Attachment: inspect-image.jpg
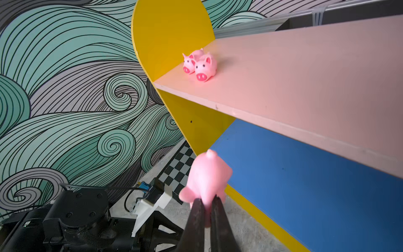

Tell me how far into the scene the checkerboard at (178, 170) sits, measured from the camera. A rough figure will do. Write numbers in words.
Fifty-nine centimetres
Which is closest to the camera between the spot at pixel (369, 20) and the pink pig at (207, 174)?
The pink pig at (207, 174)
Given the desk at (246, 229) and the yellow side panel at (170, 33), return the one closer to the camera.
The yellow side panel
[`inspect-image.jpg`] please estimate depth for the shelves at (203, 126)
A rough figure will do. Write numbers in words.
Forty-three centimetres
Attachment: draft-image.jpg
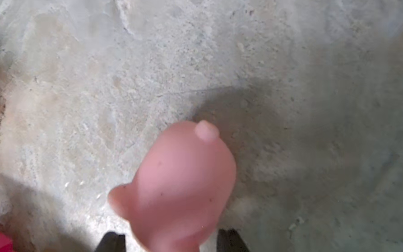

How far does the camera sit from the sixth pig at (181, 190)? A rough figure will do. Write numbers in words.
Nine centimetres
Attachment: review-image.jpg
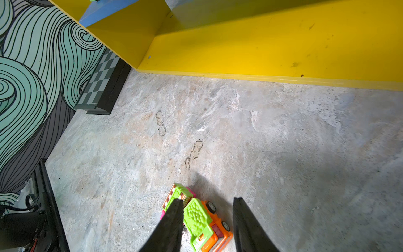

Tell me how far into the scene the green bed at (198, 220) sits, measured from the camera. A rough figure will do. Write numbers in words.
Fourteen centimetres
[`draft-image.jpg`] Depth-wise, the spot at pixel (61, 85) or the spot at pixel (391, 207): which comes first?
The spot at pixel (391, 207)
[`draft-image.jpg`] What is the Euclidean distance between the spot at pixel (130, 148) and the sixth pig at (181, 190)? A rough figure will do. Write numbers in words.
Four centimetres
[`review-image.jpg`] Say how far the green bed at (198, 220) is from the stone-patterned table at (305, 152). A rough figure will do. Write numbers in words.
Twelve centimetres
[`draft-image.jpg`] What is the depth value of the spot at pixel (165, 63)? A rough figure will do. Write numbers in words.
Twelve centimetres
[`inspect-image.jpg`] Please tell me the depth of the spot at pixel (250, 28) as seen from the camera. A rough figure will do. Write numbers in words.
Forty-two centimetres
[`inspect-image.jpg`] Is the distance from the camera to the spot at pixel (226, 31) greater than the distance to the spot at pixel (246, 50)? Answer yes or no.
Yes
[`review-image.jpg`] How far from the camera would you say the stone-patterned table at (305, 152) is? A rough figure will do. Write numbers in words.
Fourteen centimetres
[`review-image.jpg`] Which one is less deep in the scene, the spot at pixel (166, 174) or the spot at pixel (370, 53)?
The spot at pixel (370, 53)
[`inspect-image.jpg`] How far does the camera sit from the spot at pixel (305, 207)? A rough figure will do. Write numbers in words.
Twenty-eight centimetres
